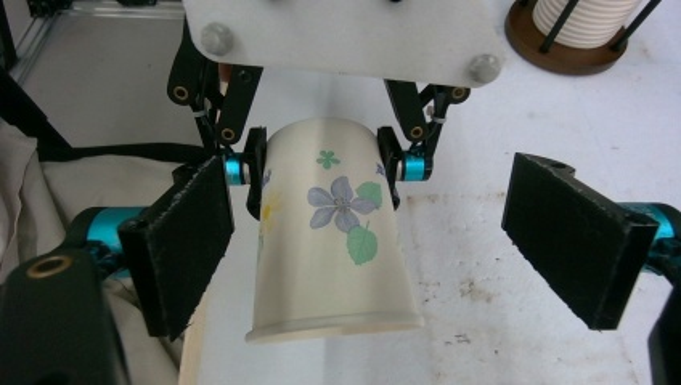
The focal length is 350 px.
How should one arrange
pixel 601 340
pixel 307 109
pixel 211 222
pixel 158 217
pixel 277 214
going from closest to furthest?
1. pixel 158 217
2. pixel 211 222
3. pixel 277 214
4. pixel 601 340
5. pixel 307 109

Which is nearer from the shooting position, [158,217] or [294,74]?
[158,217]

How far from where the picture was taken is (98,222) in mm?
79

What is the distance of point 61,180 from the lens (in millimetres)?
400

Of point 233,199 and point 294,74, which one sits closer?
point 233,199

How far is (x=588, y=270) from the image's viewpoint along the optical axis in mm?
72

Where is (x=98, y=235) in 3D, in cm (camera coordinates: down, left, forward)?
(0.9, 5.3, 7.7)

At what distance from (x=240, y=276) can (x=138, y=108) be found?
1131 millimetres

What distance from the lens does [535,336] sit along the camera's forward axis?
214 millimetres

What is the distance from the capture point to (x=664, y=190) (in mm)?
257

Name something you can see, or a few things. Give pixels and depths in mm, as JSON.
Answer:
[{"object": "flowered paper cup", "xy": [333, 241], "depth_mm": 103}]

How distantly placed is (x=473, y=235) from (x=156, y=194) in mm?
332

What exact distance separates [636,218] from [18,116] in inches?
26.51

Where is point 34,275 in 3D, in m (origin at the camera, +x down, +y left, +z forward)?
(0.015, 0.054, 0.061)

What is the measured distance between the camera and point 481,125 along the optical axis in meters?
0.285

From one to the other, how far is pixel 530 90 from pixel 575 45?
2.28 inches

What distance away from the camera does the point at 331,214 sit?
0.371 ft

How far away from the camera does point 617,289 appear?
2.65 inches
